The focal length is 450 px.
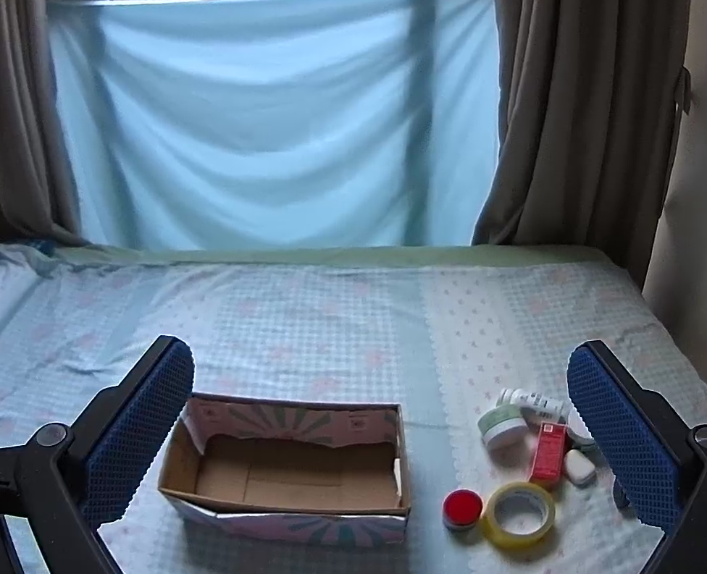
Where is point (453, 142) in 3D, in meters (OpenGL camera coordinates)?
(0.265, 0.381, -1.120)

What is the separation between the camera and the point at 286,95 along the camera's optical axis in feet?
3.454

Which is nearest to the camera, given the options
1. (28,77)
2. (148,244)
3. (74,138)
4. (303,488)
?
(303,488)

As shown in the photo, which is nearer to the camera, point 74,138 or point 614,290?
point 614,290

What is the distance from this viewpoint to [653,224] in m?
0.951

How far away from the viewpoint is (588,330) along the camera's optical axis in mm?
797

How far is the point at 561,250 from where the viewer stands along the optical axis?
1.022 m

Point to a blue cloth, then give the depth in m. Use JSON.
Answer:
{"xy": [267, 120], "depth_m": 1.092}

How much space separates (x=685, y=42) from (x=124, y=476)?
1.158m

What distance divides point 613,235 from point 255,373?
957mm

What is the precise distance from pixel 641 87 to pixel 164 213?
136.5cm

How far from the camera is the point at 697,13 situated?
25.16 inches

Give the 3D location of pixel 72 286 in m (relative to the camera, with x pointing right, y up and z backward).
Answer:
(-0.703, -0.026, -0.957)

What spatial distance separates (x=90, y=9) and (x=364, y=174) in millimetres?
926

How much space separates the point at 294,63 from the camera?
1.005 m

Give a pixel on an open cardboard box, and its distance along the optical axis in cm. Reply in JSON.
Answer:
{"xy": [289, 467], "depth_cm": 61.9}

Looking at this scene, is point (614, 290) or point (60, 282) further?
point (60, 282)

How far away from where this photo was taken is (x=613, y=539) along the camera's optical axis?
466mm

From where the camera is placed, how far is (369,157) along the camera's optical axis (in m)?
1.151
